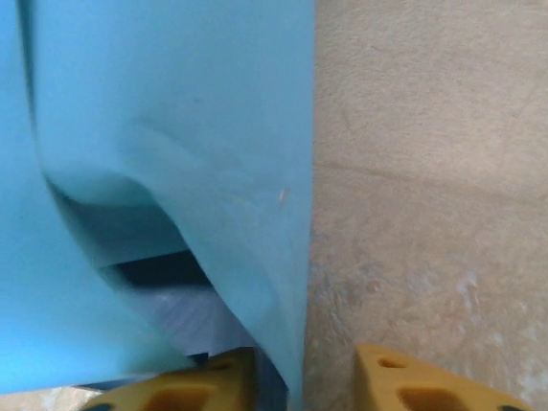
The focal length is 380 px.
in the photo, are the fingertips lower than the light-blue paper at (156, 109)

Yes.

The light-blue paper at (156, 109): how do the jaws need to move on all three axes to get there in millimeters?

Left by 36 mm, up by 58 mm and forward by 22 mm.

